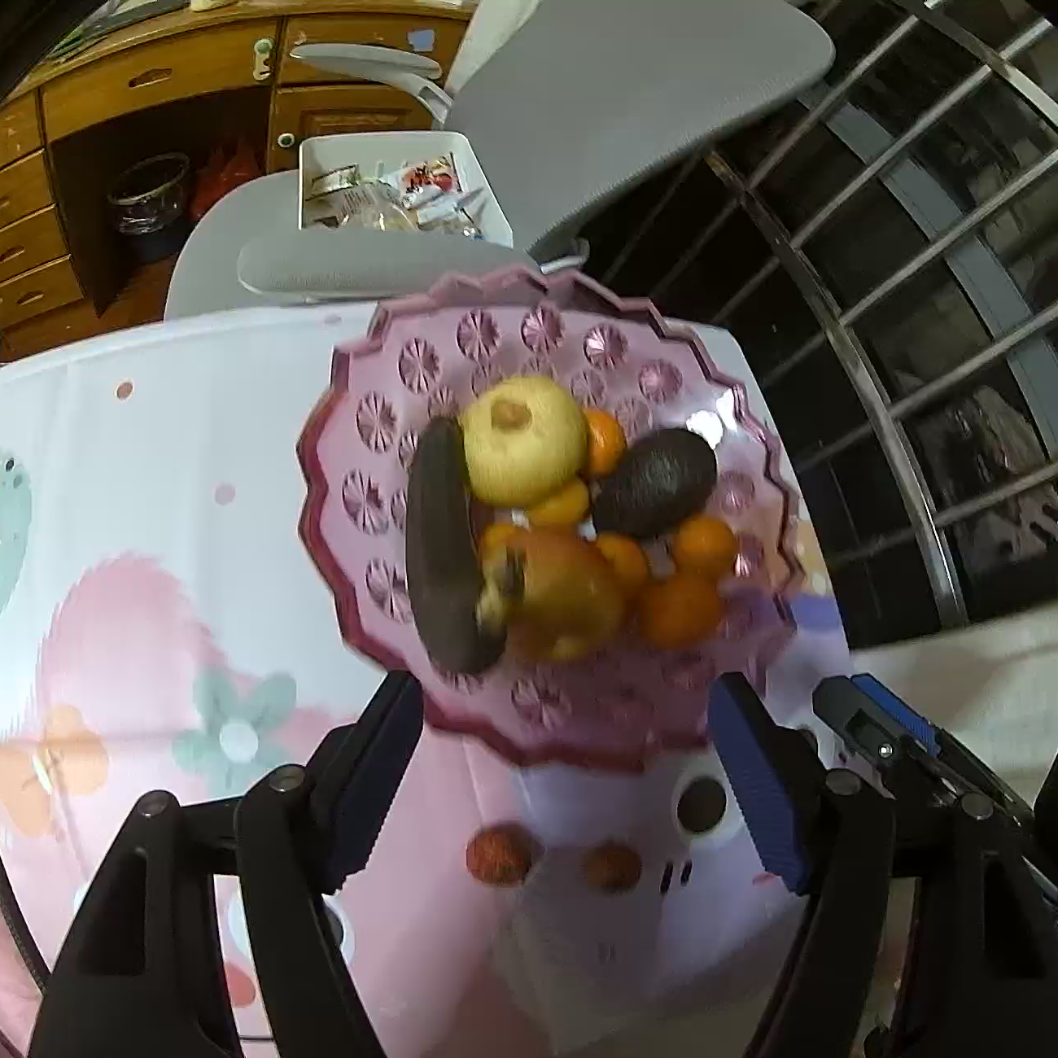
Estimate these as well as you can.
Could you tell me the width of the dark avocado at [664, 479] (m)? 0.050 meters.
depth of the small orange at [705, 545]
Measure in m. 0.266 meters.
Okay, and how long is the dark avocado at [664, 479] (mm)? 81 millimeters.
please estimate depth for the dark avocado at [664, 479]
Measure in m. 0.269 meters.
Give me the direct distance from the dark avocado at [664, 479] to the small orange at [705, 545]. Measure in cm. 4.2 centimeters.
